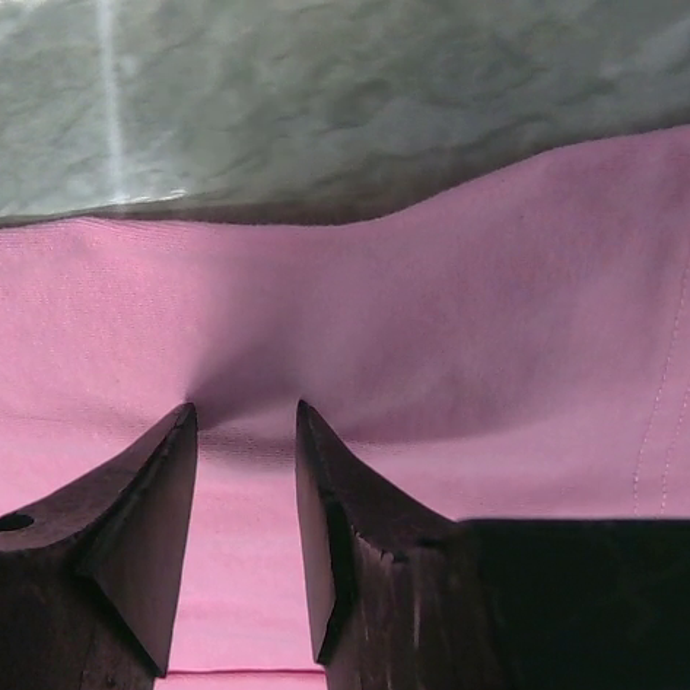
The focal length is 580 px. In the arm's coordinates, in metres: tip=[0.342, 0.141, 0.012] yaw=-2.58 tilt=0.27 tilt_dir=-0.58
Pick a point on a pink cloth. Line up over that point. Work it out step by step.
Pink cloth: pixel (506, 339)
Going straight down, the gripper lands at: (244, 415)
Error right in the picture ≈ 0.059 m
Error up in the picture ≈ 0.029 m
Picture right, in the arm's axes = (cos(yaw), sin(yaw)) = (cos(-2.58), sin(-2.58)) = (-0.846, -0.533)
Picture up, in the arm's axes = (-sin(yaw), cos(yaw)) = (0.533, -0.846)
Move = error right × picture right + error up × picture up = 0.059 × (-0.846, -0.533) + 0.029 × (0.533, -0.846) = (-0.034, -0.056) m
Target = tip + move = (0.342, 0.141) + (-0.034, -0.056) = (0.308, 0.085) m
Distance to move = √((-0.034)² + (-0.056)²) = 0.066 m
Lined up before the move (within 0.02 m)? 0.066 ≥ 0.02, so no
